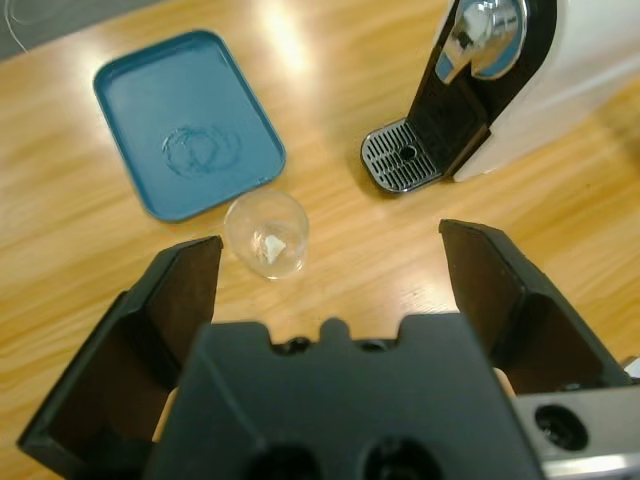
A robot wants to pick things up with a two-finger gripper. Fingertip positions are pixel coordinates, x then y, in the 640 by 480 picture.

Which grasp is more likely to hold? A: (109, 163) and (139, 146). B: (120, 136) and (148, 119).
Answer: A

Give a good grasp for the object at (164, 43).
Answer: [[241, 99], [261, 92]]

